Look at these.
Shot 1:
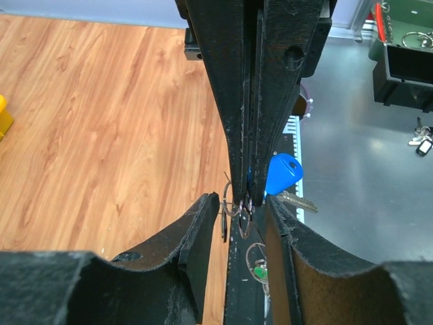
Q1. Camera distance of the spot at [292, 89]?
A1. Around 11.8 cm

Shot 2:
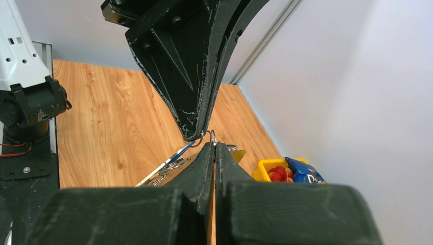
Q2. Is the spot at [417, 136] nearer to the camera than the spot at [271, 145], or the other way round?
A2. The spot at [417, 136]

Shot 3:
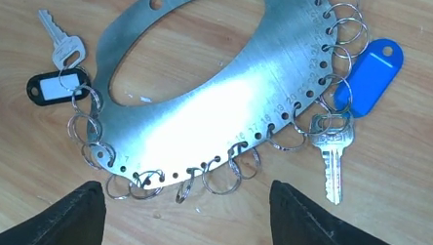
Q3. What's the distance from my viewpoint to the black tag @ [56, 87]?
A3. Around 28.1 cm

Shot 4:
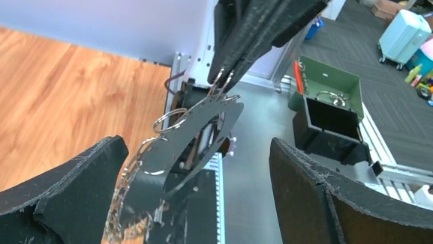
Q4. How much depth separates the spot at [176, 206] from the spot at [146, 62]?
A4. Around 27.3 cm

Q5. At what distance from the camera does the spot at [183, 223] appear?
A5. Around 54.1 cm

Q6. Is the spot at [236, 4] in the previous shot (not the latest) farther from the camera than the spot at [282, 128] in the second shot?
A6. No

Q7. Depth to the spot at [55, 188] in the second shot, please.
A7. Around 40.3 cm

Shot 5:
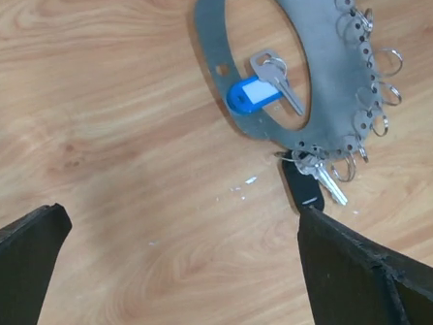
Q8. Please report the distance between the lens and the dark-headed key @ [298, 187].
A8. Around 29.5 cm

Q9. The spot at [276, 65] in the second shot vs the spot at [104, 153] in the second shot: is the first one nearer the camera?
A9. No

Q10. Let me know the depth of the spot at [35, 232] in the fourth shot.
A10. Around 7.2 cm

